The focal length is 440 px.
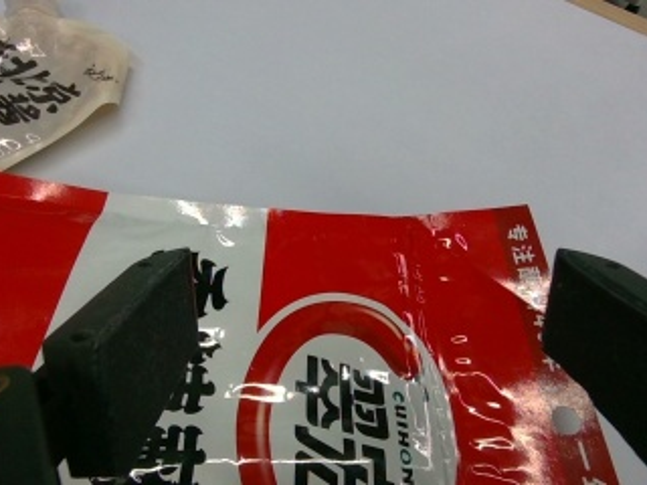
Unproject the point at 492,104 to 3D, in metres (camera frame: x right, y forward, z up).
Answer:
(0.091, 0.233, 0.074)

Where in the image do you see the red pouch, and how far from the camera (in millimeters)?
(350, 344), 142 millimeters

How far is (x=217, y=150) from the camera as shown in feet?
0.611

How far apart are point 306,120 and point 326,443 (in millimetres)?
140

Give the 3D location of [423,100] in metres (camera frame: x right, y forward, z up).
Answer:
(0.052, 0.226, 0.074)

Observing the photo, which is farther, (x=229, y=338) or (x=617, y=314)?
(x=229, y=338)

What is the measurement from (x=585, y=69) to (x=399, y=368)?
0.238 metres

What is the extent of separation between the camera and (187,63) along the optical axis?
217 millimetres

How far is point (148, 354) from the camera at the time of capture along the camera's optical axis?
2.97 inches

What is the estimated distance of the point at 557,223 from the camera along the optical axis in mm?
189

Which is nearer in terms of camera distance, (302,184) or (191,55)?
(302,184)

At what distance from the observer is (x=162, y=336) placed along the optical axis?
8.1cm

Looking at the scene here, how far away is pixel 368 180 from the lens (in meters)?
0.188

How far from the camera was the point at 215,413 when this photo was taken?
124 millimetres

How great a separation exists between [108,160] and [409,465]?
154 mm

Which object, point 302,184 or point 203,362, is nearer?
point 203,362

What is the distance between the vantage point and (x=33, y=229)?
5.37 inches

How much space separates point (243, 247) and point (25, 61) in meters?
0.136
